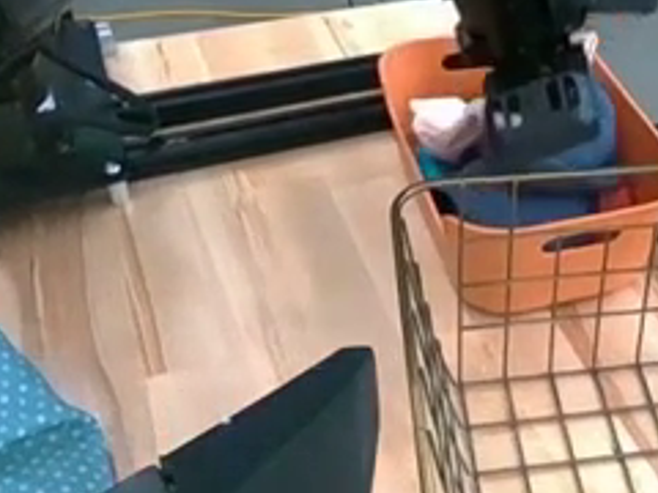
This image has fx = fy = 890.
The distance between the camera and point (248, 231) comes out to 23.6 inches.
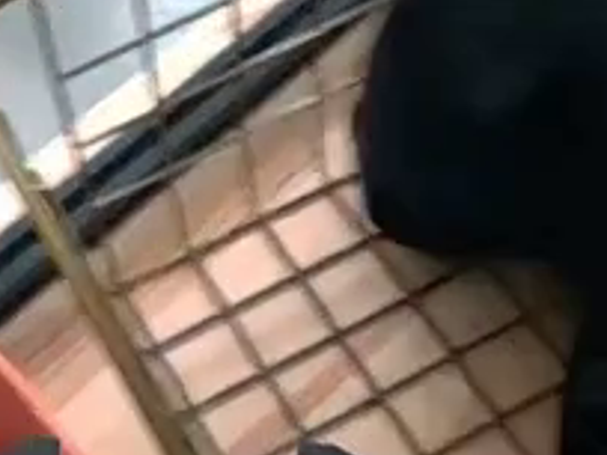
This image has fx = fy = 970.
The distance between the camera and point (316, 150) comes out to 14.8 inches.
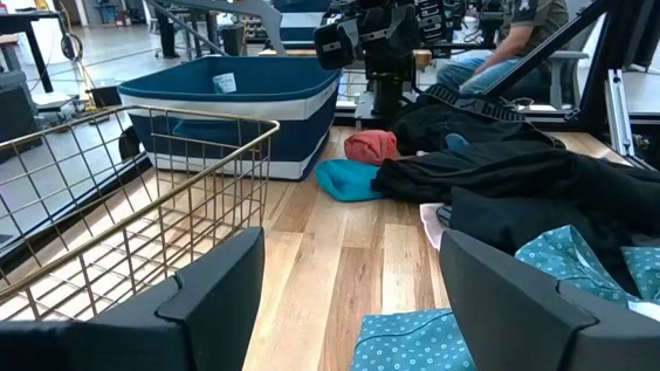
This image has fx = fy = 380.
The distance between the camera and point (254, 131) comes out to 18.8 inches.
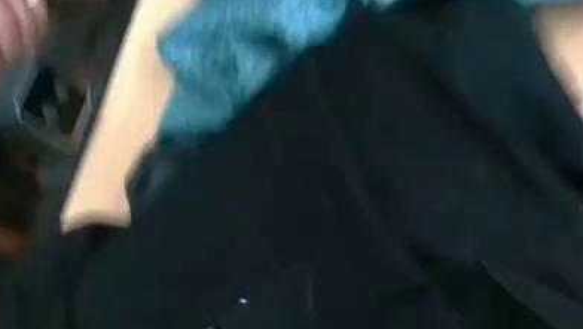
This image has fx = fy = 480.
The distance between the camera and point (194, 79) comes out to 12.1 inches.
